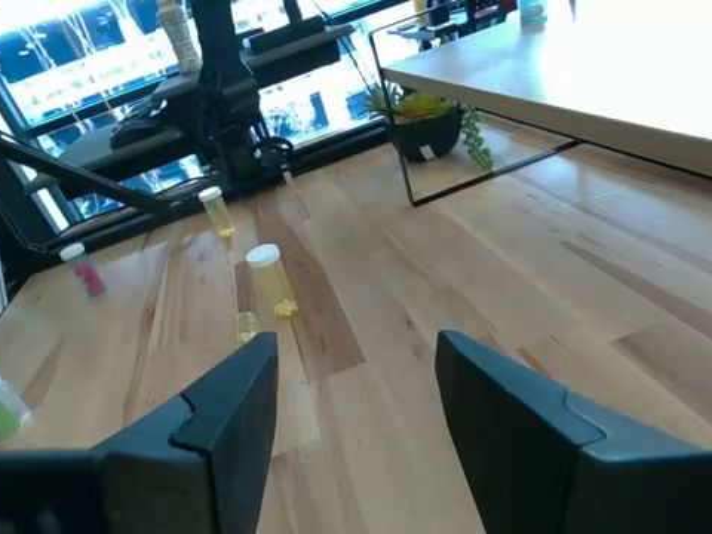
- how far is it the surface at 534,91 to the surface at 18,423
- I'd say 438 millimetres.
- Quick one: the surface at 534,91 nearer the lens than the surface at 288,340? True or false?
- true
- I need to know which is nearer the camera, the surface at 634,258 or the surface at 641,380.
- The surface at 641,380 is closer.
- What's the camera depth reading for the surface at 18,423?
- Roughly 365 millimetres from the viewpoint.
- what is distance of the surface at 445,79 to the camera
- Looks like 339 millimetres.
